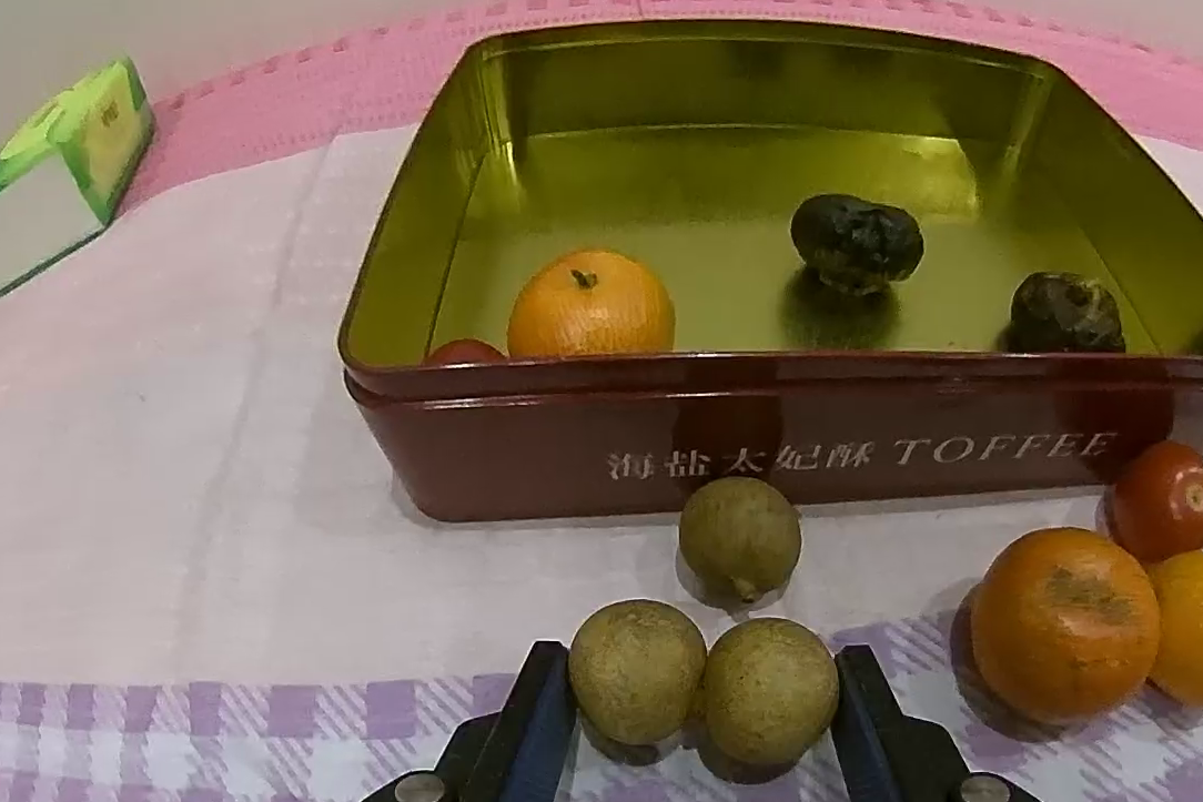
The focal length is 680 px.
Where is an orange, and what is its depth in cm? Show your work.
Pixel: (592, 306)
Edge pixels: (512, 305), (671, 299)
Span in pixels = √((671 − 512)² + (305 − 299)²) = 159 px
Actual span ≈ 3.8 cm
Depth = focal length × actual span / span in pixels = 680 × 3.8 / 159 = 16.3 cm
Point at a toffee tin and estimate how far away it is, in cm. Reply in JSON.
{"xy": [808, 454], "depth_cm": 14.2}
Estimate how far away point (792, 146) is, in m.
0.246
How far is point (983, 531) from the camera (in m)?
0.158
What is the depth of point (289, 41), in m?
0.323
